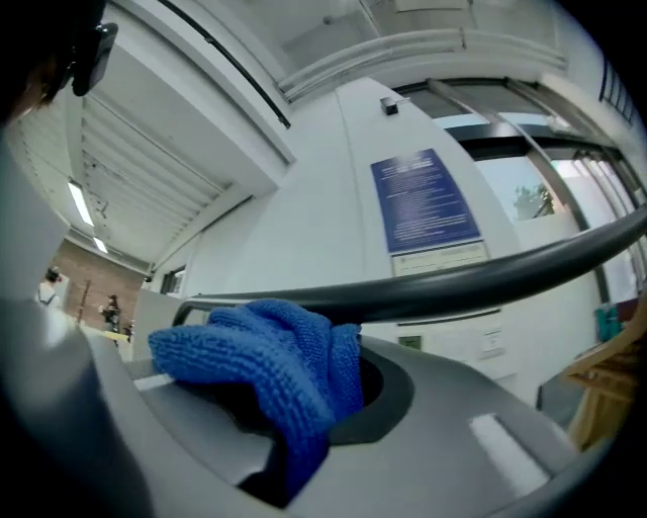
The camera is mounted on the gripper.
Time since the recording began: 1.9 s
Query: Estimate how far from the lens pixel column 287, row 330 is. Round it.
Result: It's roughly 8 cm from the lens.
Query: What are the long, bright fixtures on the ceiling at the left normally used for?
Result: Lighting the room
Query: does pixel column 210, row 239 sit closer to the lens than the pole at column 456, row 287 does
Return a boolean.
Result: false
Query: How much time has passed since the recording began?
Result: 1.9 seconds
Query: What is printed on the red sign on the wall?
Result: The sign on the wall isn't red; it is dark blue, with lines of pale text too blurry to read.
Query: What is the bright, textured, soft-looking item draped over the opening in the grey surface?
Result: It is a piece of fabric that looks like a cloth or towel.
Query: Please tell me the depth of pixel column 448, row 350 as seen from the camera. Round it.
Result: 28 cm, roughly.
